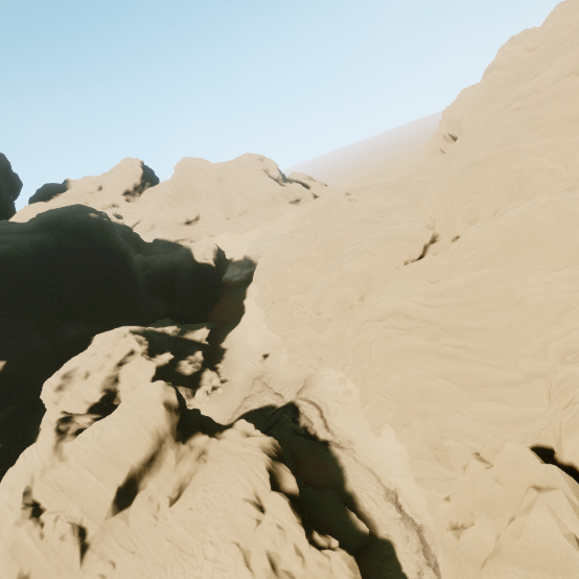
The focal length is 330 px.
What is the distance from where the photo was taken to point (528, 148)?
27111 millimetres

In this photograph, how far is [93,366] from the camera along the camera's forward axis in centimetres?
3709

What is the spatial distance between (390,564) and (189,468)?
44.7 ft

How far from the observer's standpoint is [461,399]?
21336mm

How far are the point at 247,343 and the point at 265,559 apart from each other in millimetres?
35995

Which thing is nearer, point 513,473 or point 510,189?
point 513,473

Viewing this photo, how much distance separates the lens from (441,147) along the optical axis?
151 feet

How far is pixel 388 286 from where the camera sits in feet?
94.0

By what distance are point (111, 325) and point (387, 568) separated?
4580 cm

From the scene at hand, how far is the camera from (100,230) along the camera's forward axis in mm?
54248

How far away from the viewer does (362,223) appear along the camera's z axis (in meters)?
39.1

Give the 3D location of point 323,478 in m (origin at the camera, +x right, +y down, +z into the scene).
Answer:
(2.62, 14.67, 25.36)

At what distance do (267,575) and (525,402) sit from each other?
16.4m

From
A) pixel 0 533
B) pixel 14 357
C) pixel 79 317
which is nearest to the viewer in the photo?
pixel 0 533

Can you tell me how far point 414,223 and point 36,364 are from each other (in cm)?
4705

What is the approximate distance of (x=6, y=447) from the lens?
34.0 m

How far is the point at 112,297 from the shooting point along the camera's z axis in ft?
168

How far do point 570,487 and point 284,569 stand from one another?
1625 centimetres

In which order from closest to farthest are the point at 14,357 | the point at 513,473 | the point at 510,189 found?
the point at 513,473 → the point at 510,189 → the point at 14,357

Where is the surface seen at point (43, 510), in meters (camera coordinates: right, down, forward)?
(-14.34, 12.90, 18.50)

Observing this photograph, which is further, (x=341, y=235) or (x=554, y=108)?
(x=341, y=235)

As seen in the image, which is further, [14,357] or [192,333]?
[192,333]

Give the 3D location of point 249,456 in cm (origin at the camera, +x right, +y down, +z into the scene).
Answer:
(-277, 1147, 2236)
